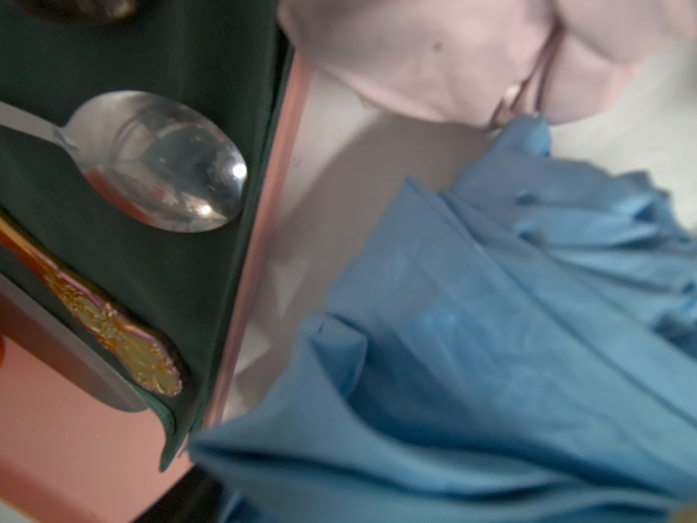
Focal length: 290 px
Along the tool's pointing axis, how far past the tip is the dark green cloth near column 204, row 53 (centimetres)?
4 centimeters.
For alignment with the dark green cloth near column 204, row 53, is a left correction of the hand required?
Yes.
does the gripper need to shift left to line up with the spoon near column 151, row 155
Yes.
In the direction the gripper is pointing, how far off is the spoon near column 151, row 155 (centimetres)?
3 centimeters.
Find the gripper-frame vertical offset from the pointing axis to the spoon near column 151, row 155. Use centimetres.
7 centimeters up.
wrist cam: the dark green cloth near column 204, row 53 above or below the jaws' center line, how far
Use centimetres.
10 centimeters up.
